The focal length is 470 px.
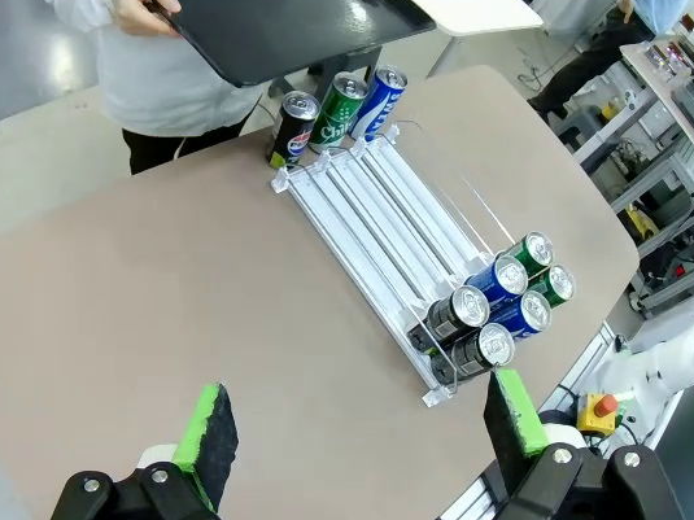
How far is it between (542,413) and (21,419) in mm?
873

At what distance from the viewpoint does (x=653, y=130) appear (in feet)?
8.249

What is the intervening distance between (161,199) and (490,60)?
2.666m

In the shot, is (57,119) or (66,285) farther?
(57,119)

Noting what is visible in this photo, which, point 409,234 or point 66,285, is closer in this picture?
point 66,285

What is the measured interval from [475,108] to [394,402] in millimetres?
644

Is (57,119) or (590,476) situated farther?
(57,119)

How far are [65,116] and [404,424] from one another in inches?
68.42

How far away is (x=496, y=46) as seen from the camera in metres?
2.806

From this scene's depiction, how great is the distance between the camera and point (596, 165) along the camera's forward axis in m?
2.096

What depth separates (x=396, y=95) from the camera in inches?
25.92

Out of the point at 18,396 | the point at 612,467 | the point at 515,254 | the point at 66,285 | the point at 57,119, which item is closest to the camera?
the point at 612,467

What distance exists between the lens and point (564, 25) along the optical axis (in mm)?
3160

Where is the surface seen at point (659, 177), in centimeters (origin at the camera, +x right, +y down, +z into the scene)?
(139.2, -37.7, 174.5)

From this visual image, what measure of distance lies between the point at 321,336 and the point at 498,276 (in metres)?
0.235

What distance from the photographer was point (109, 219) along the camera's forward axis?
552 mm

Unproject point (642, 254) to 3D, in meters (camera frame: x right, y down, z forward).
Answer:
(1.443, -0.034, 1.975)

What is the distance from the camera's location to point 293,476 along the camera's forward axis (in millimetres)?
500

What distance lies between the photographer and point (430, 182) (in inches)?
30.54

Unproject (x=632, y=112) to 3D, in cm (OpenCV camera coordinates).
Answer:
(124.0, -64.7, 170.6)

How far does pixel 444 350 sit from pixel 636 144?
300.3cm

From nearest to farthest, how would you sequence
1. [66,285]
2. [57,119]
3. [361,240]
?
[66,285]
[361,240]
[57,119]

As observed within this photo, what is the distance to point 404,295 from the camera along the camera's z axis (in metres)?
0.653
